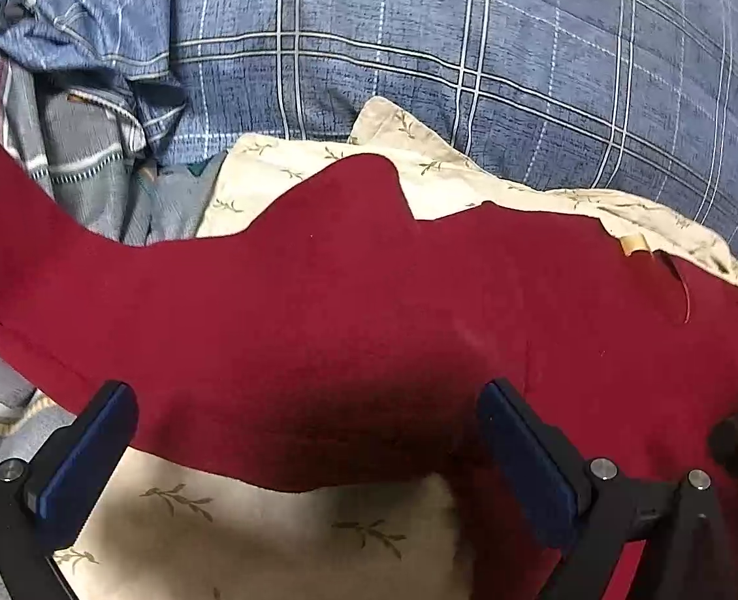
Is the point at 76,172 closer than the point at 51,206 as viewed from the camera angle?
No

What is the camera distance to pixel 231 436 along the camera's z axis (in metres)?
0.13

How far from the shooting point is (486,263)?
0.21 meters

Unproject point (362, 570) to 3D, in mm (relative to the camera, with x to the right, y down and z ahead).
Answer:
(2, 94, 117)

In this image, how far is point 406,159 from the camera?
0.29m

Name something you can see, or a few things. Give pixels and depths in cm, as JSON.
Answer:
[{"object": "cream leaf-print pillow", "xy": [262, 564], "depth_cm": 11.3}]

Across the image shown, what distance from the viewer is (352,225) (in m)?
0.15

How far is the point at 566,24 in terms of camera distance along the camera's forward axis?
0.26m

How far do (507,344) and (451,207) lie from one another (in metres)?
0.14

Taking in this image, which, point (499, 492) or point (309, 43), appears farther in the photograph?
point (309, 43)

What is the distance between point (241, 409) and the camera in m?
0.14

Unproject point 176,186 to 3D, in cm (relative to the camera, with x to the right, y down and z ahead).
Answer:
(-12.7, -7.5, 23.7)

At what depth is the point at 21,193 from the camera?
0.17 m

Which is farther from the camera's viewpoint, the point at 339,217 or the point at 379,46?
the point at 379,46

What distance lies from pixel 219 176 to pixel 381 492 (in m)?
0.23

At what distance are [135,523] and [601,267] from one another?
293 mm

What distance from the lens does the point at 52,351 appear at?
146 millimetres

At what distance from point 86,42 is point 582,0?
0.43 m
